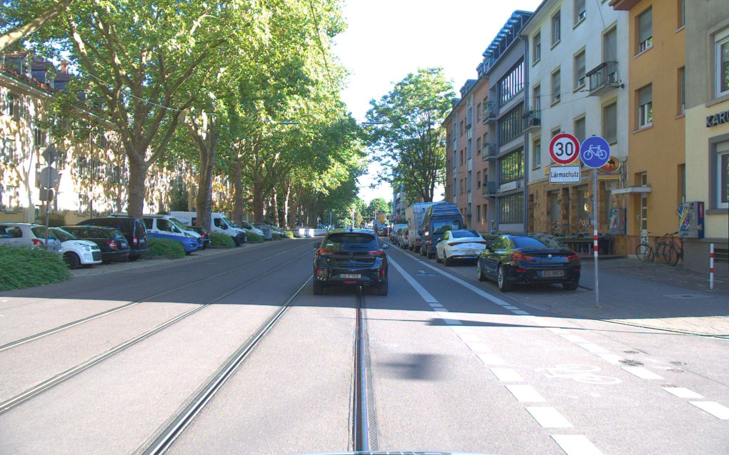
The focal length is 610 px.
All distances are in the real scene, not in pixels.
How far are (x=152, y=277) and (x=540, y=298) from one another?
11321 mm

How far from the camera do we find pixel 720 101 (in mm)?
17035

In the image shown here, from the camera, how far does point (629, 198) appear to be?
80.9ft

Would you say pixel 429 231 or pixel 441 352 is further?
pixel 429 231

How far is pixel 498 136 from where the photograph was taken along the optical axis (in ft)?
155

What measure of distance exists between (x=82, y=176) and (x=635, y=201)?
1694 inches

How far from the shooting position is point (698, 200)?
1789 cm

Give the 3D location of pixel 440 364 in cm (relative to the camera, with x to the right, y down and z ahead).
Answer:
(80, 153, 698)

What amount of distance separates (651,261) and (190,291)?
16369 mm

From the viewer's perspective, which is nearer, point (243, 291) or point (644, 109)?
point (243, 291)

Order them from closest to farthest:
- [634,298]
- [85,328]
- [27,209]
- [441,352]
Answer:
[441,352] < [85,328] < [634,298] < [27,209]

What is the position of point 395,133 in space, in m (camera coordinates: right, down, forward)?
(2.98, -10.36, 73.40)

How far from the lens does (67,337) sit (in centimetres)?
845

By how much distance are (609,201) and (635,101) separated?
497 cm

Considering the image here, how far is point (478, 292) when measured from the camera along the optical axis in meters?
15.0

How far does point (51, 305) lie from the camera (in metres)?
11.6

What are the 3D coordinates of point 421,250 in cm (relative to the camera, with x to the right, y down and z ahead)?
(295, 144, 3547)

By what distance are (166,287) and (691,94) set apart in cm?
1609

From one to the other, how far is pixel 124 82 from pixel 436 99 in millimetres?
44562

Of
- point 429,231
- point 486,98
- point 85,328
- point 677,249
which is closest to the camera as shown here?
point 85,328

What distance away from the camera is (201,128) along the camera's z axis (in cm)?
4326

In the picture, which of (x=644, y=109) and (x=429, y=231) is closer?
(x=644, y=109)

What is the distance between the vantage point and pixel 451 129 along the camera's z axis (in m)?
70.5
